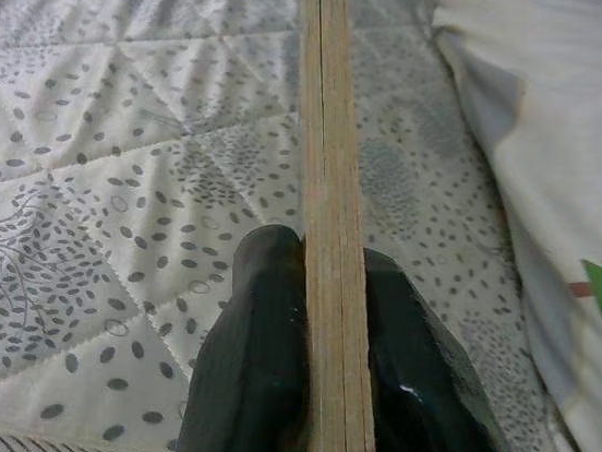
If I'm looking through this camera, how far away is the spot at 574,37? Report lengths in meters. Return JSON. Answer: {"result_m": 0.437}
How far is the spot at 143,320 away from the spot at 304,287? Report lengths in meters. Return JSON. Answer: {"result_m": 0.182}
distance from the spot at 182,38 to the spot at 194,251? Report lengths in meters. Return JSON. Answer: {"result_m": 0.212}
How far off is the spot at 453,225 from the spot at 339,358? Report lengths in meters. Return JSON. Answer: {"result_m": 0.363}
Work out whether the spot at 182,38 or the spot at 304,287 is the more distant one. Return JSON. Answer: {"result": "spot at 182,38"}
Guess how far the spot at 143,320 is from the lens. Report lengths in meters. Return JSON. Answer: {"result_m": 0.229}
what is distance of the spot at 453,225 to the camera
Report lengths in meters. Return JSON. Answer: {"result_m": 0.401}
